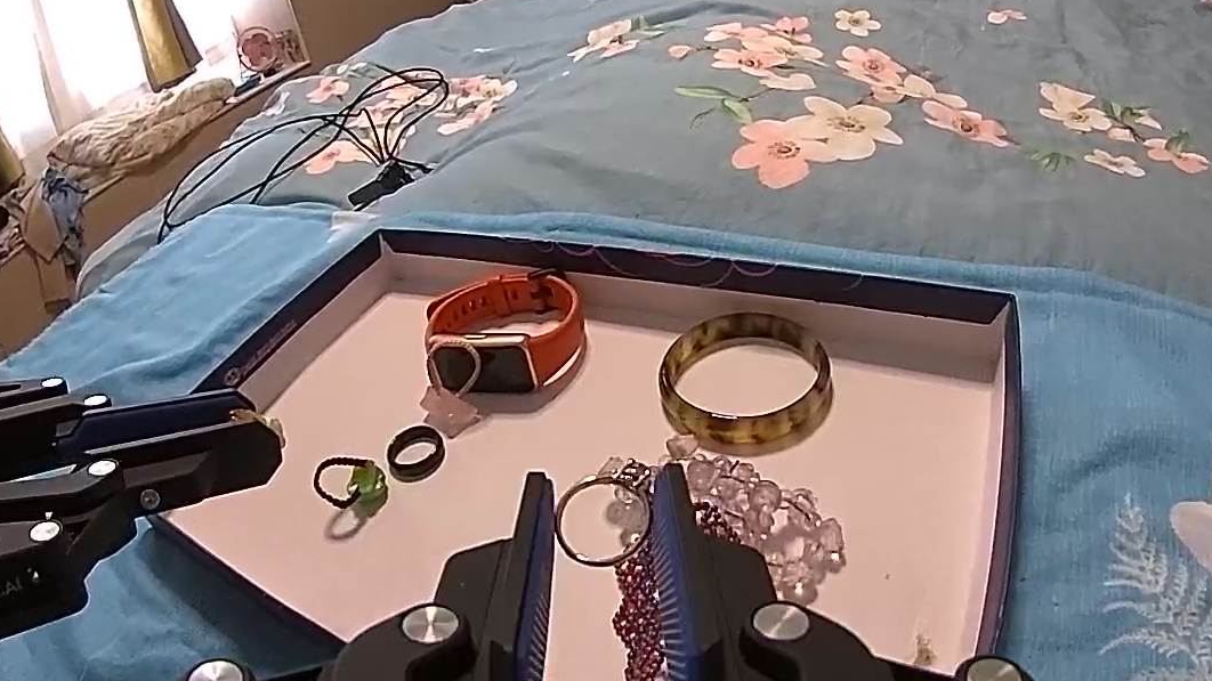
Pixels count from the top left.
Q: Who is nearer to the camera, the orange watch or the jewelry tray?
A: the jewelry tray
Q: How far should the jaws open to grab the orange watch (centimetres)? Round it.
A: 6 cm
Q: If you stretched a string from the jewelry tray at pixel [914, 455] straight to the orange watch at pixel [470, 357], how long would it be (centimetres)? Round it.
A: 16 cm
